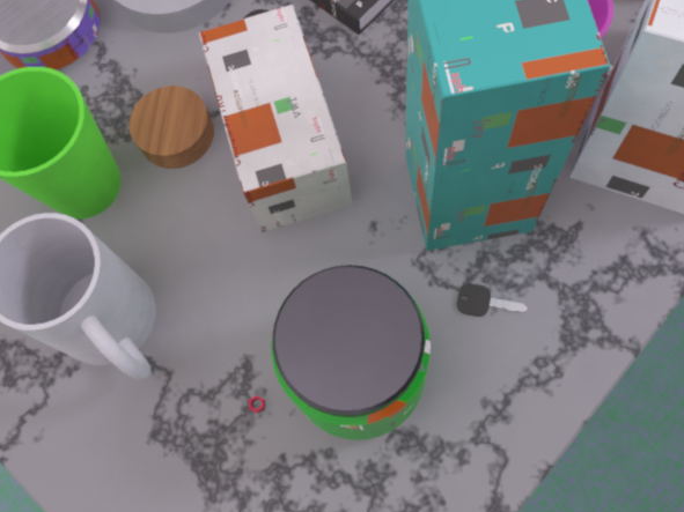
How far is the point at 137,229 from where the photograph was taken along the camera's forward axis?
528mm

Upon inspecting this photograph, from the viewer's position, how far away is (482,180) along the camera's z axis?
41.0 centimetres

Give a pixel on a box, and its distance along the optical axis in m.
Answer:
(277, 119), 0.472 m

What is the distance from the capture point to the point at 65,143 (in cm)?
53.3

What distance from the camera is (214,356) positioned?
0.493 meters

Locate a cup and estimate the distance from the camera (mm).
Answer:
[35, 133], 511 mm

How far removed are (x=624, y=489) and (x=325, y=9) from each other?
85.5cm

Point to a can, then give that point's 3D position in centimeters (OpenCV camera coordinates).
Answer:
[41,16], at (-23.0, -18.3, 55.5)

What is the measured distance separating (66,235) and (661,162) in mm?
372

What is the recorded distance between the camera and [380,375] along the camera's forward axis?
0.376 meters

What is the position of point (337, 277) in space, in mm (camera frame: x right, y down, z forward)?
(-3, 12, 395)

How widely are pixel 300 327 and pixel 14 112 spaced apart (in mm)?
259

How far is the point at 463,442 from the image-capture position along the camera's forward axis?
1.518ft

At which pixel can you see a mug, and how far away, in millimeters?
[56,280], 491 millimeters

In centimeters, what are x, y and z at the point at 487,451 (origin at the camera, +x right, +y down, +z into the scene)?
(9.1, 12.3, 46.0)

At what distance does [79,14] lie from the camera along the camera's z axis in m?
0.556

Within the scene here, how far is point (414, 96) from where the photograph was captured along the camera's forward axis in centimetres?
41.5
